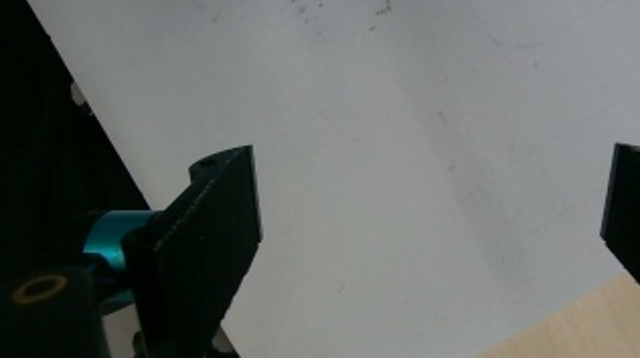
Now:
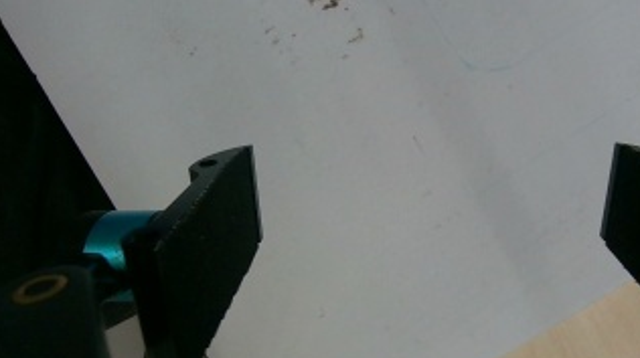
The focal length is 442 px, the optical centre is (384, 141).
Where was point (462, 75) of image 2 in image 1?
[489, 51]
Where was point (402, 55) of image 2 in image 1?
[429, 29]
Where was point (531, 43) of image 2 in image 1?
[558, 22]
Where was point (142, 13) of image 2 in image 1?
out of view
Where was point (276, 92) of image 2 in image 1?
[301, 61]
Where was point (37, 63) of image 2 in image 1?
[53, 24]
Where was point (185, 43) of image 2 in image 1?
[208, 8]
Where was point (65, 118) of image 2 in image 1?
[82, 81]
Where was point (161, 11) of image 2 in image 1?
out of view
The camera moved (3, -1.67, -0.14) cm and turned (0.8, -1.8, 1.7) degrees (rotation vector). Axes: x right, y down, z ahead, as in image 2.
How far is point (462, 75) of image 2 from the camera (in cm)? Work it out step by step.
Match in image 1: (489, 51)
Lens distortion: small
Without the rotation = (489, 51) rotated by (-0.8, 1.8, -1.7) degrees = (501, 53)
Disparity in x = 501 - 462 = 39 px
Pixels from centre = 501 - 384 = 117 px
Depth = (focal length * move right - pixels from centre * move ahead) / disparity = (442 * 3 - 117 * (-0.14)) / 39 = (1326 - (-16.38)) / 39 = 1342.38 / 39 = 34.4 cm
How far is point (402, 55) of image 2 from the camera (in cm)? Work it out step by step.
Match in image 1: (429, 29)
Lens distortion: small
Without the rotation = (429, 29) rotated by (-0.8, 1.8, -1.7) degrees = (440, 34)
Disparity in x = 440 - 402 = 38 px
Pixels from centre = 440 - 384 = 56 px
Depth = (focal length * move right - pixels from centre * move ahead) / disparity = (442 * 3 - 56 * (-0.14)) / 38 = (1326 - (-7.84)) / 38 = 1333.84 / 38 = 35.1 cm
